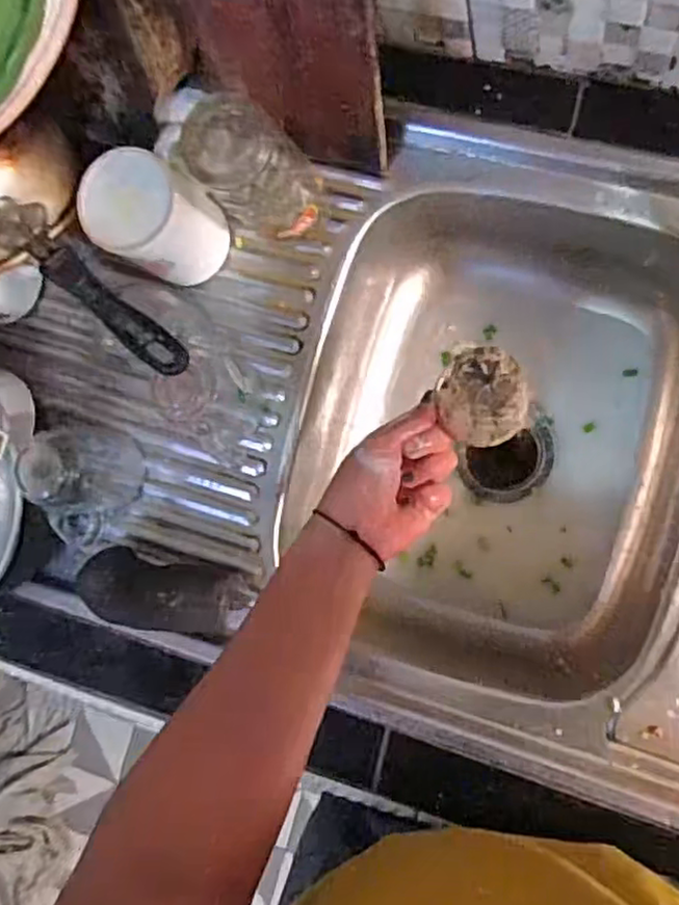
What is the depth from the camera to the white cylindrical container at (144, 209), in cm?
56.8
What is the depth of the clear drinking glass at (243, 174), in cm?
53.6
